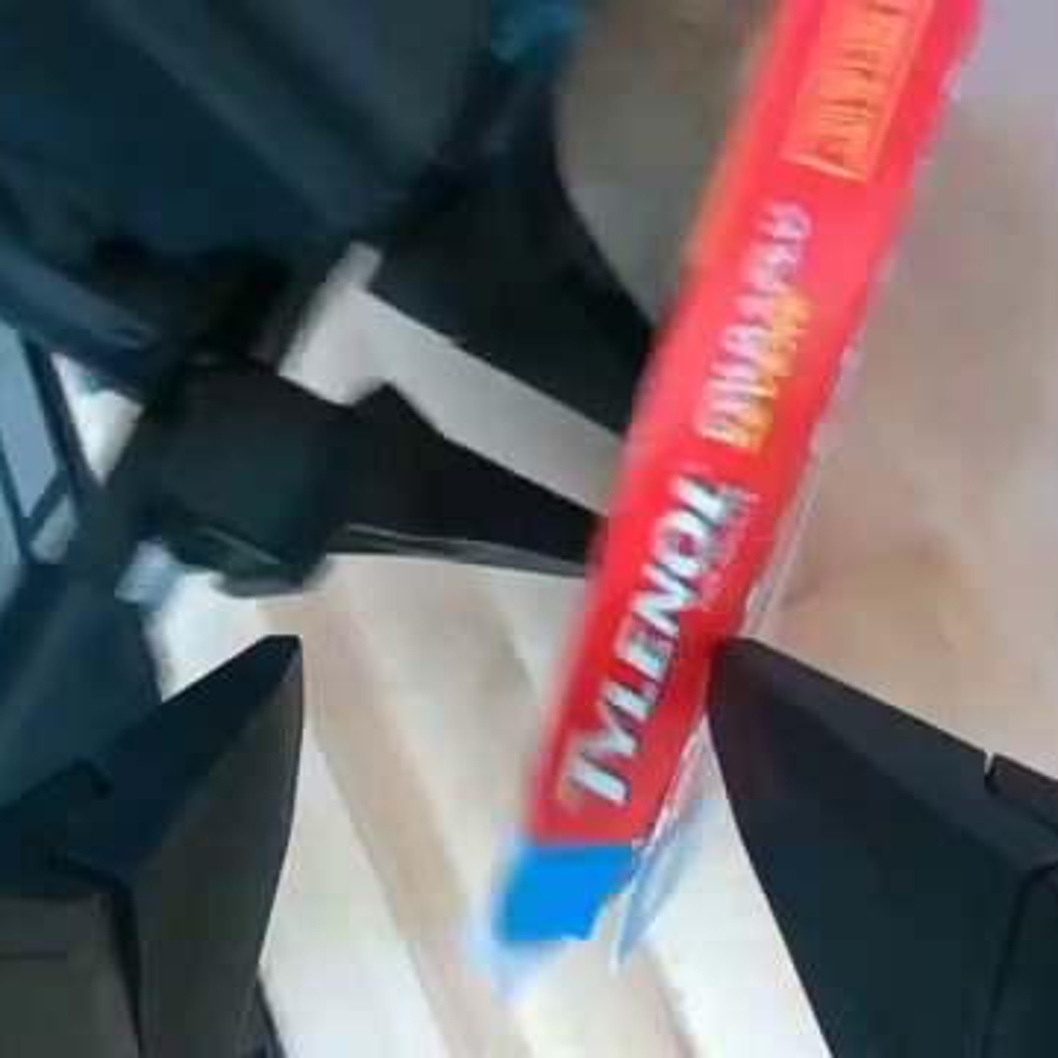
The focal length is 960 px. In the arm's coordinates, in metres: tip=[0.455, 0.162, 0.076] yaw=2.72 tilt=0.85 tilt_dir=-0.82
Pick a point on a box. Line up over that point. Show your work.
Box: at (739, 504)
Where the gripper would land: (837, 619)
Offset right in the image ≈ 0.018 m (measured in the arm's xy plane; from this camera angle, the point appears left of the landing spot)
Offset up in the image ≈ 0.021 m
Image right, in the arm's axes = (cos(yaw), sin(yaw)) = (cos(2.72), sin(2.72)) = (-0.912, 0.409)
Image up, in the arm's axes = (-sin(yaw), cos(yaw)) = (-0.409, -0.912)
Move = offset right × image right + offset up × image up = 0.018 × (-0.912, 0.409) + 0.021 × (-0.409, -0.912) = (-0.025, -0.012) m
Target = tip + move = (0.455, 0.162) + (-0.025, -0.012) = (0.430, 0.150) m
Length of the move = √((-0.025)² + (-0.012)²) = 0.028 m
Lined up before the move (within 0.02 m)? 0.028 ≥ 0.02, so no
